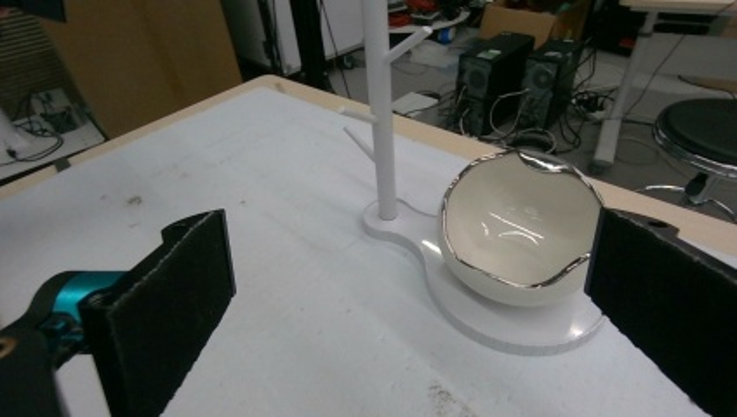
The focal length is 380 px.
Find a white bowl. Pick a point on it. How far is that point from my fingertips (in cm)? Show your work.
Where the fingertips would meet: at (397, 230), depth ~ 11.2 cm
White bowl: at (520, 207), depth ~ 33.9 cm
Forward = object depth - fingertip depth = 33.9 - 11.2 = 22.7 cm
Right of the fingertips ~ 12.8 cm
Down from the fingertips ~ -0.7 cm
Total distance = sqrt(forward**2 + right**2 + down**2) = sqrt(22.7**2 + 12.8**2 + (-0.7)**2) = 26.1 cm
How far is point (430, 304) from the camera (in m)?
0.348
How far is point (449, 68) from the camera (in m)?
2.447
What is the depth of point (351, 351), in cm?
31.8
